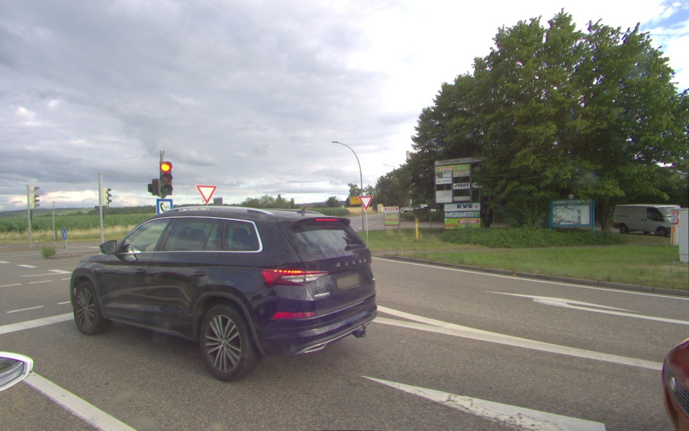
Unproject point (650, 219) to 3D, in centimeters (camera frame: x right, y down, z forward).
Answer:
(2006, -14, 2318)

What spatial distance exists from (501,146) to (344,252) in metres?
20.1

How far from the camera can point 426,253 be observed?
14555 millimetres

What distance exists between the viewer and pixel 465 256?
13.0 metres

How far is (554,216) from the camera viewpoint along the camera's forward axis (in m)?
20.0

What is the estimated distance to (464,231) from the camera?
2078cm

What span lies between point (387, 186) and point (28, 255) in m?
44.0

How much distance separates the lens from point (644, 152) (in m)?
18.6

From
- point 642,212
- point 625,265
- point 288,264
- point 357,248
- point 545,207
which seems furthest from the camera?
point 642,212

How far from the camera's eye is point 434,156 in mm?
27853

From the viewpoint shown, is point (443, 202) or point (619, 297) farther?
point (443, 202)

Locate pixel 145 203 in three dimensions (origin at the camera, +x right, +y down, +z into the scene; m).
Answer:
(-6.82, -0.62, 12.05)

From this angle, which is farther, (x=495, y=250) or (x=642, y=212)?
(x=642, y=212)

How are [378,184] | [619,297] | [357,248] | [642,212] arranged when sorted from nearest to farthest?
[357,248] < [619,297] < [642,212] < [378,184]

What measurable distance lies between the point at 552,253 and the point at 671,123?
9.19 meters

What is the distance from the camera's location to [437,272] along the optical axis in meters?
10.7

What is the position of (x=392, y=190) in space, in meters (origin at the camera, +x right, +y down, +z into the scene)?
(7.33, -4.78, 54.93)

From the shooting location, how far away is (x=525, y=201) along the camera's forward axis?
63.6ft

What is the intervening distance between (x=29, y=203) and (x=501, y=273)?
86.4 feet

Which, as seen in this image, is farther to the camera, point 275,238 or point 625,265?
point 625,265

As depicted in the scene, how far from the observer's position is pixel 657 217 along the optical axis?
23458mm

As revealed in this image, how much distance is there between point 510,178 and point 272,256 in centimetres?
2233

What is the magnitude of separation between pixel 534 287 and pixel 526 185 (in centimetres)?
1539
